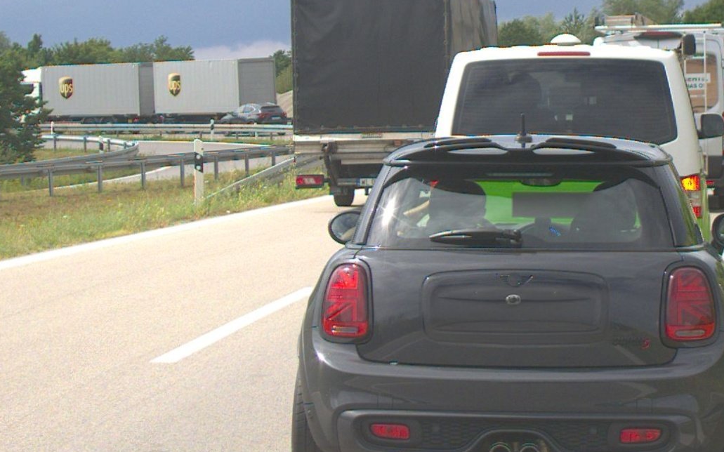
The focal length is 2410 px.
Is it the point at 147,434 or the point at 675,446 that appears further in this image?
the point at 147,434

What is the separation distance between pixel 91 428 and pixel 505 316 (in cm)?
339

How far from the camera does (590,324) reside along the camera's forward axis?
29.0ft

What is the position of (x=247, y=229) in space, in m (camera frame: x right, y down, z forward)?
(-1.43, 0.04, 30.01)

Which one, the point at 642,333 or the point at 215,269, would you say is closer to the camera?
the point at 642,333

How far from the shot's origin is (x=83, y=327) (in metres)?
17.1

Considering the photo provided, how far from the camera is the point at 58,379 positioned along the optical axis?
1369 cm

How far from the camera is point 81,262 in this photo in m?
24.4

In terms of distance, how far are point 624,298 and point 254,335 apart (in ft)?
25.5

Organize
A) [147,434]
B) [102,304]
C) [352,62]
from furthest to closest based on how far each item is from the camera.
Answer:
[352,62]
[102,304]
[147,434]

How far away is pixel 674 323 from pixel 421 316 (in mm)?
921

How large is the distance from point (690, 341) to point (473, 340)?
31.6 inches

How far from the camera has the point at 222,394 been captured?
13.0m

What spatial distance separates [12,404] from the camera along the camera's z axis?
12.5m

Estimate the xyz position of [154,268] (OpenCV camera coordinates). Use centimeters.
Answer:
(-200, 41, 2313)

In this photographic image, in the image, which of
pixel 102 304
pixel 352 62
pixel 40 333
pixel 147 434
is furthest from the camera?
pixel 352 62

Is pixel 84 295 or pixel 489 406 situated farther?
pixel 84 295

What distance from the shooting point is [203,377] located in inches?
540

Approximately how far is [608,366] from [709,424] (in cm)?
41

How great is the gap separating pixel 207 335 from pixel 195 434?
197 inches

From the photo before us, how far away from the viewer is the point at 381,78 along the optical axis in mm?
34138

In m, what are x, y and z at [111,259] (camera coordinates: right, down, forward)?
(-2.56, 0.34, 24.53)

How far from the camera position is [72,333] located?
649 inches
